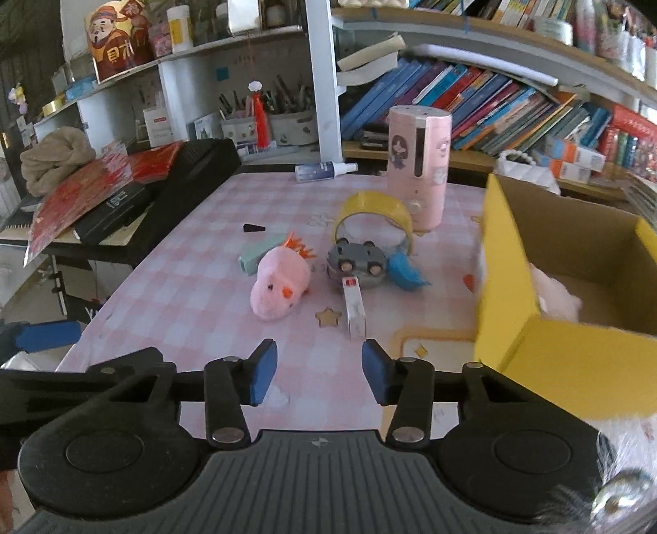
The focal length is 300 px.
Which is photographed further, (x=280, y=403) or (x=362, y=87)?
(x=362, y=87)

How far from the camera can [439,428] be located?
20.7 centimetres

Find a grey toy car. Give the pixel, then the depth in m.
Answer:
[357, 263], 0.304 m

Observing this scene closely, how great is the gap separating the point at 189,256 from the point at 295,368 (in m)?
0.244

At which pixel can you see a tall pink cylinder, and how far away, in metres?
(419,164), 0.348 metres

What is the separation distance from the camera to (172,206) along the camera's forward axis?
48.7cm

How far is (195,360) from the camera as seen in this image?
275 millimetres

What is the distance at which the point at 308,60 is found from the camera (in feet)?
2.245

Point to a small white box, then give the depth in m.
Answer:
(355, 306), 0.276 m

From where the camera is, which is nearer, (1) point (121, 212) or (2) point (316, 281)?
(2) point (316, 281)

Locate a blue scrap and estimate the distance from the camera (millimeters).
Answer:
(404, 273), 309 millimeters

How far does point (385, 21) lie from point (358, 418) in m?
0.650

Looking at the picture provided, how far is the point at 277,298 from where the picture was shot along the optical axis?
0.950 ft

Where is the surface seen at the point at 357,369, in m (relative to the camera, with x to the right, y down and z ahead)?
(0.036, 0.084, 0.259)

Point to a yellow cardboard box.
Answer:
[505, 288]

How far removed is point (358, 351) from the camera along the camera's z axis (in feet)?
0.899

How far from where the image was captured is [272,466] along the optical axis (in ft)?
0.155

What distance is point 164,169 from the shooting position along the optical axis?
56.8 centimetres

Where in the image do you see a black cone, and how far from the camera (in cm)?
(252, 228), 44.4 cm

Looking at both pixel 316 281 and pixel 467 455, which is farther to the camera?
pixel 316 281

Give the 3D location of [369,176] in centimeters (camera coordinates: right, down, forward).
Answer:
(10.2, -18.7, 57.0)

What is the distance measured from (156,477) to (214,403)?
0.028 meters

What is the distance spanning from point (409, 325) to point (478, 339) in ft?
0.235
